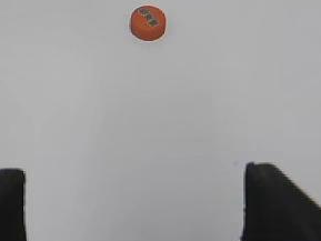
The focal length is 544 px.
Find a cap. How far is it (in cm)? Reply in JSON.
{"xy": [149, 22], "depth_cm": 42.3}
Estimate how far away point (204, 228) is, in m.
0.35
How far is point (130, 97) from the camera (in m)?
0.40
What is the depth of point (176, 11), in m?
0.46
